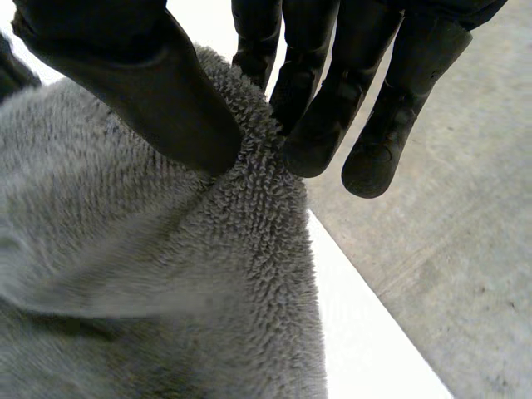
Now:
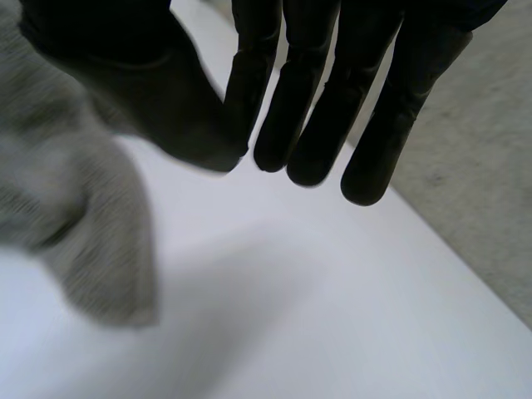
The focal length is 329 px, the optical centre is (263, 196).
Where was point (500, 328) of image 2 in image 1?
out of view
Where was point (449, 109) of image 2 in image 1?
[514, 298]
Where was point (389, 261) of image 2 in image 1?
out of view
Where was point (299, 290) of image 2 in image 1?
out of view
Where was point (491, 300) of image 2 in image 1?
out of view
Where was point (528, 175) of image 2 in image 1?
out of view
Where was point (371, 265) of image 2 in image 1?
out of view
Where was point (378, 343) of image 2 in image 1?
out of view
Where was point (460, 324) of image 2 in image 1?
out of view
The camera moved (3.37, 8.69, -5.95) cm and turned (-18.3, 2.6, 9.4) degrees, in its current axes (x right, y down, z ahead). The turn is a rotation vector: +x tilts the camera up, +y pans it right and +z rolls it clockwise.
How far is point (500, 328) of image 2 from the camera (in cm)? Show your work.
Same point in image 1: out of view, so can't triangulate
Depth ≈ 52.4 cm
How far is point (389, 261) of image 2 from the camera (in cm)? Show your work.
Same point in image 1: out of view, so can't triangulate
Depth ≈ 50.8 cm
